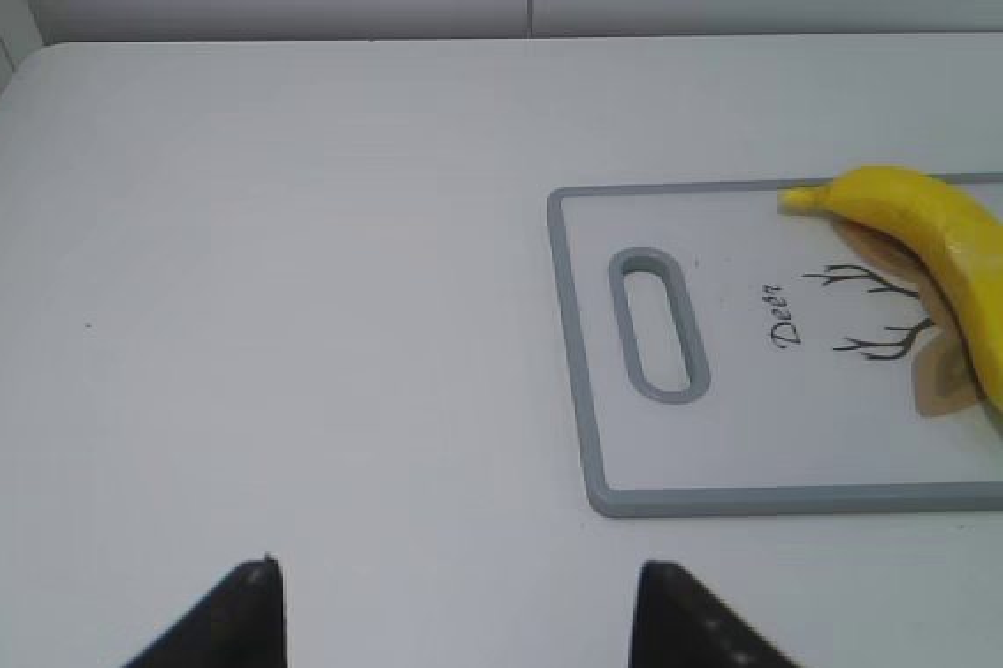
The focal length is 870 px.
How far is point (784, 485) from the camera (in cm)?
39.1
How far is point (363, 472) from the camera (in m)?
0.41
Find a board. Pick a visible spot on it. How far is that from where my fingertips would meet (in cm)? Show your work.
Where the fingertips would meet: at (458, 633), depth ≈ 12.0 cm
Board: at (800, 380), depth ≈ 43.1 cm
Forward = object depth − fingertip depth = 43.1 − 12.0 = 31.1 cm
Right of the fingertips ≈ 17.5 cm
Down from the fingertips ≈ -4.2 cm
Total distance = √(forward² + right² + down²) = √(31.1² + 17.5² + (-4.2)²) = 35.9 cm
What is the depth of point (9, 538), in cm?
38.5
